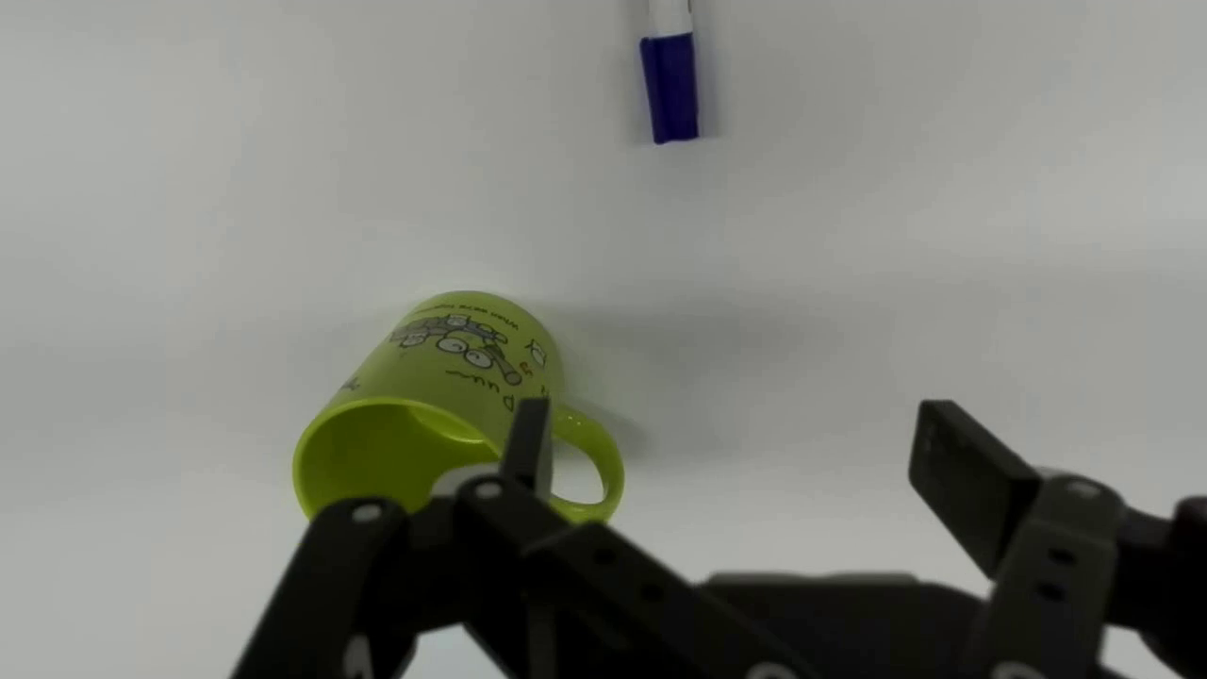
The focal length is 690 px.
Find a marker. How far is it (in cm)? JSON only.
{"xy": [671, 88], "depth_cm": 26.7}
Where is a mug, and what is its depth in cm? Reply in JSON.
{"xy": [453, 354], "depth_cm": 26.1}
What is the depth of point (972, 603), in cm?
9.2
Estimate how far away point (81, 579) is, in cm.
43.2
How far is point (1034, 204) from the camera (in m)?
0.29
